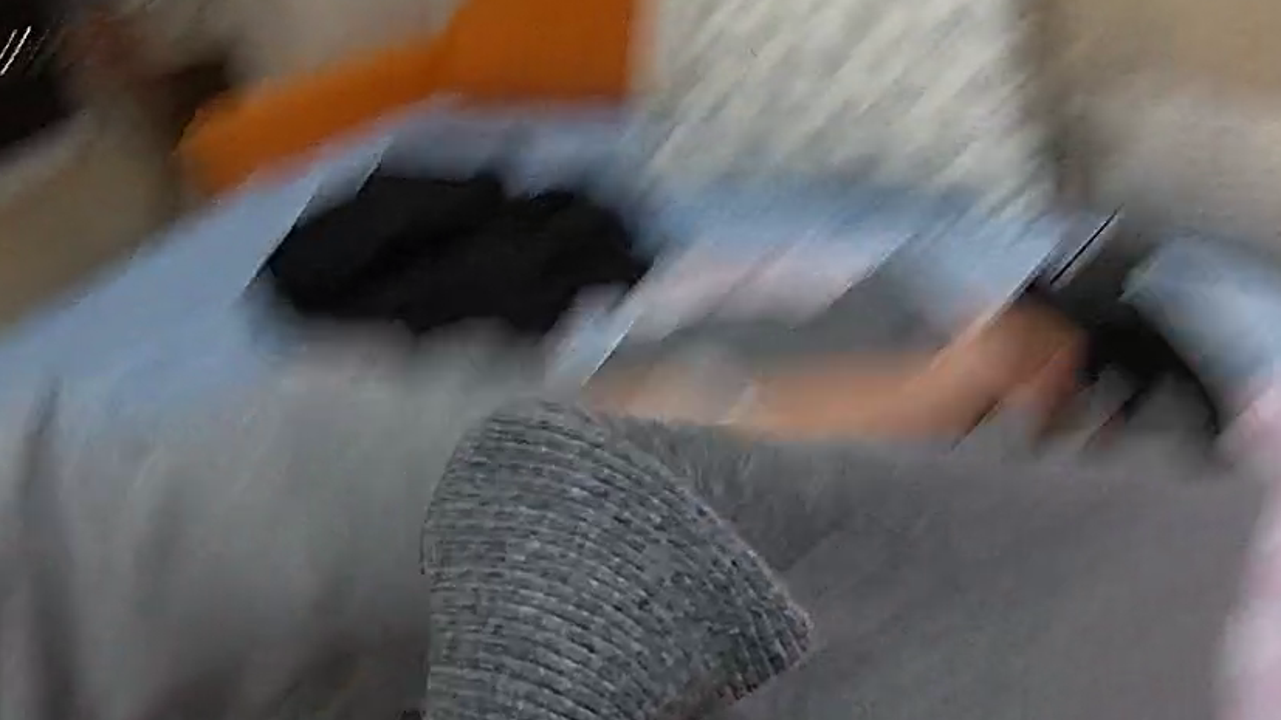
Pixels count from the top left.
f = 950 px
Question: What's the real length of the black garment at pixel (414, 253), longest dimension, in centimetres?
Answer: 33.9

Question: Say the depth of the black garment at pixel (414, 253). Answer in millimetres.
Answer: 823

